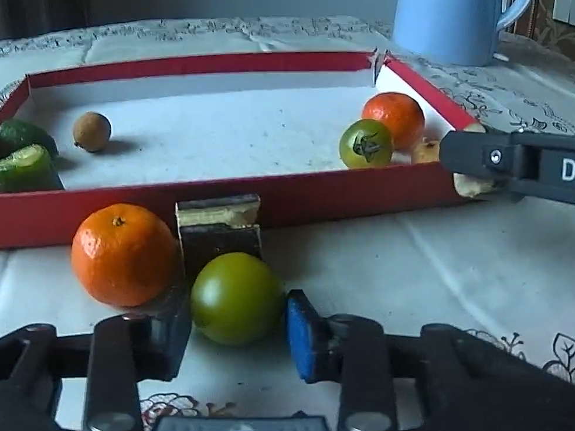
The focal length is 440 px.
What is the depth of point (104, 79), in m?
0.338
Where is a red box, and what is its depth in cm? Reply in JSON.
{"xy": [202, 112], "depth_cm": 32.8}
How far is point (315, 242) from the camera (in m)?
0.209
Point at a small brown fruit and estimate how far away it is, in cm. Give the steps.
Pixel: (92, 128)
Edges: (85, 150), (97, 113)
Size in pixels = √((97 - 85)² + (150 - 113)²) = 39 px
True size ≈ 2.5 cm
Depth = focal length · true size / size in pixels = 440 · 2.5 / 39 = 28.2 cm
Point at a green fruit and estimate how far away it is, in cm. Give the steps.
Pixel: (238, 300)
Edges: (199, 330), (271, 271)
Size in pixels = √((271 - 199)² + (330 - 271)²) = 93 px
True size ≈ 3.1 cm
Depth = focal length · true size / size in pixels = 440 · 3.1 / 93 = 14.7 cm
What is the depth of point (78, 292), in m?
0.177
